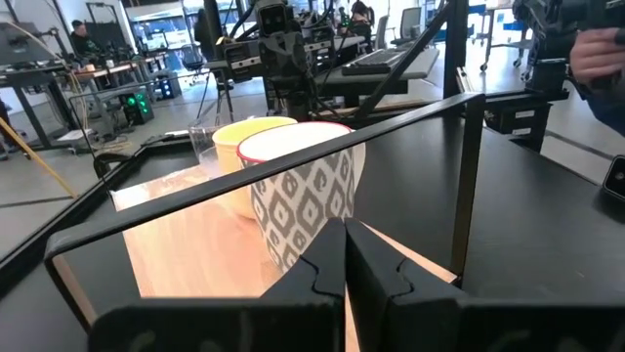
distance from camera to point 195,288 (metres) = 0.25
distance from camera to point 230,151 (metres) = 0.29
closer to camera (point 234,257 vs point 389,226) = point 234,257
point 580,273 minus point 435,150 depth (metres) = -0.28
